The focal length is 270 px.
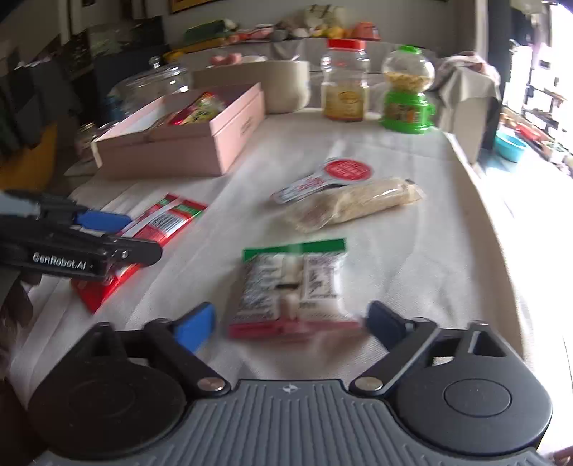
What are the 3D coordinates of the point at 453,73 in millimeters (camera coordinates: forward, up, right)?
(1043, 940, 906)

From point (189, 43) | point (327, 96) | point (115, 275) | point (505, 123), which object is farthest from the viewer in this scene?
point (505, 123)

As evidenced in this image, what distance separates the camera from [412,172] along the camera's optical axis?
28.3 cm

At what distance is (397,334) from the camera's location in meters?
0.095

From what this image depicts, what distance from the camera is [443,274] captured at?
171 mm

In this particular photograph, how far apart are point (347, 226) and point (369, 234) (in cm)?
2.0

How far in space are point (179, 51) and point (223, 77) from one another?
2.228 metres

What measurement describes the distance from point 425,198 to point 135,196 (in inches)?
12.81

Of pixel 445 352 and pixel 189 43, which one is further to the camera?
pixel 189 43

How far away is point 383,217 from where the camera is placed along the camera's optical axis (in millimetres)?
222

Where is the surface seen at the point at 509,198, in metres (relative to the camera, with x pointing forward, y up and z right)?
(1.177, 0.270, 1.305)

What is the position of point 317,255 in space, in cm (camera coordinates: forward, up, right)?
(17.4, -0.8, 1.8)

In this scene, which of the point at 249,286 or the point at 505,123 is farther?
the point at 505,123

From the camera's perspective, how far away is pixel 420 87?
0.336m

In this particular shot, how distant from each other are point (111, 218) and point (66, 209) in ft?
0.155

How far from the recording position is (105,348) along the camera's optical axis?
65 mm

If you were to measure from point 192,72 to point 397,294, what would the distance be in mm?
550

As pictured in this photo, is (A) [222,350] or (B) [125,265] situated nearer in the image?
(A) [222,350]

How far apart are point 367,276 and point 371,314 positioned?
0.053m

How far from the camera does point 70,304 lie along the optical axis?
16.2cm

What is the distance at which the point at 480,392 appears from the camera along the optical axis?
0.045m

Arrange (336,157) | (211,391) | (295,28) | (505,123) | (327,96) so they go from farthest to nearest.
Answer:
(505,123) > (295,28) > (327,96) > (336,157) > (211,391)

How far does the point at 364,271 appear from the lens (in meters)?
0.180
